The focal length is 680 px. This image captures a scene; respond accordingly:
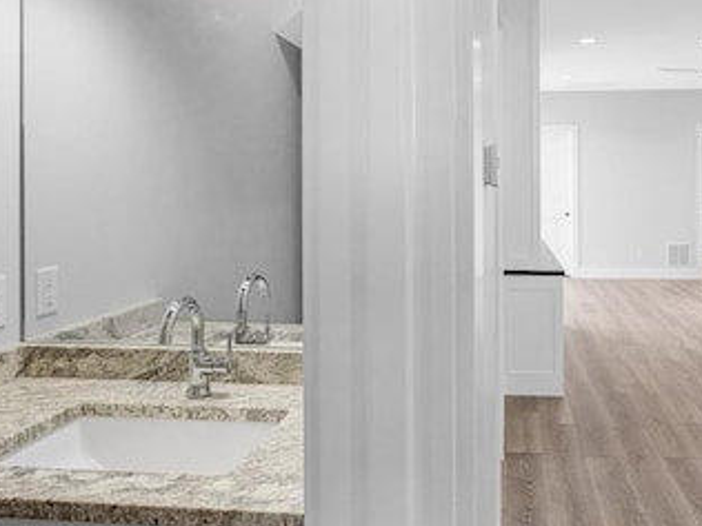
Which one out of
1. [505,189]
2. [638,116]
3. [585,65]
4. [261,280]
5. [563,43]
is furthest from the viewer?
[638,116]

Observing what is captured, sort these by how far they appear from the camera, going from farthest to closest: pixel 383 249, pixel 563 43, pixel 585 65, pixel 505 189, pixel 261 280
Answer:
1. pixel 585 65
2. pixel 563 43
3. pixel 505 189
4. pixel 261 280
5. pixel 383 249

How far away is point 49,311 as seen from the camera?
1.80 meters

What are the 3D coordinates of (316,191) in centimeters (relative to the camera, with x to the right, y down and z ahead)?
(-2, -6, 54)

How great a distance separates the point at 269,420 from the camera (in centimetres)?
145

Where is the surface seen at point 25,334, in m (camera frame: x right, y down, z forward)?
(-0.76, 0.16, 1.79)

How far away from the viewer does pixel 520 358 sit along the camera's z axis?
3897 mm

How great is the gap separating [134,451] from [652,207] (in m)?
7.92

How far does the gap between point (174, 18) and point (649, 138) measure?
7.74m

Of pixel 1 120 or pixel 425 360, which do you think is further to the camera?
pixel 1 120

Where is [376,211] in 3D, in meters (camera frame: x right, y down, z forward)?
(0.02, -0.04, 0.53)

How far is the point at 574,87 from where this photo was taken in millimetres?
7855

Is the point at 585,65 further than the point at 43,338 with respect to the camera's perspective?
Yes

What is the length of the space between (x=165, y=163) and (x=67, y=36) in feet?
1.25

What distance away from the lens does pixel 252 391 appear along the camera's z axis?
1.59 meters

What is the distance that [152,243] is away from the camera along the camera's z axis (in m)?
1.75

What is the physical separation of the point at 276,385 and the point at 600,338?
4.24m

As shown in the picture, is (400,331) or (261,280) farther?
(261,280)

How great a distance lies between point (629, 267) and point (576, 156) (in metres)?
1.56

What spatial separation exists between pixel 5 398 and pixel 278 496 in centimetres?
85

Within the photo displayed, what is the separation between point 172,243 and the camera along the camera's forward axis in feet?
5.68

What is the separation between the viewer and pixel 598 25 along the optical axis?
4775 millimetres

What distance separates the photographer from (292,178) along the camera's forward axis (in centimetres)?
161
